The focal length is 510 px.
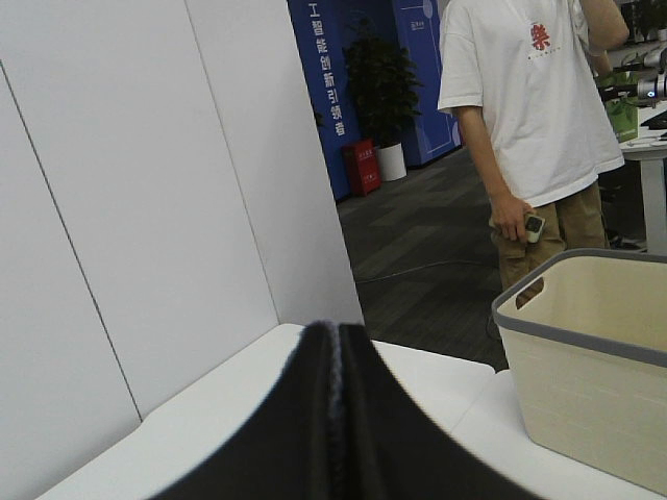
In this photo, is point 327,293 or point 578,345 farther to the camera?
point 327,293

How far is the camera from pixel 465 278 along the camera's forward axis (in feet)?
10.716

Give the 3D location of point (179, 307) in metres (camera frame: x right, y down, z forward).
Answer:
(-0.351, 0.186, 1.194)

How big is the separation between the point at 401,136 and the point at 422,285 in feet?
12.548

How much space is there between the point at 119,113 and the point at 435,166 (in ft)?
19.338

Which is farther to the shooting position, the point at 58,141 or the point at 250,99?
the point at 250,99

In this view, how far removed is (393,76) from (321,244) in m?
5.168

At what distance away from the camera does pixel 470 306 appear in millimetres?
2912

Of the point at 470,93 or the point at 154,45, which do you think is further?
the point at 470,93

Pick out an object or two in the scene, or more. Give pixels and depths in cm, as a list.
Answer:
- person (532, 104): 158.7 cm

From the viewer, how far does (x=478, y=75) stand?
161.0cm

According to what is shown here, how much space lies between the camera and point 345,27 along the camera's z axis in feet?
20.294

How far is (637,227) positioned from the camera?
8.706 feet

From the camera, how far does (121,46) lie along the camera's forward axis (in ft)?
3.635

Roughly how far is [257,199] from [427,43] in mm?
6277

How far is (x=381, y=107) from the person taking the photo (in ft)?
20.864

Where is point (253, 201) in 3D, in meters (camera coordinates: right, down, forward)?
(-0.210, -0.070, 1.389)

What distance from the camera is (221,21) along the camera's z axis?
1.325 metres
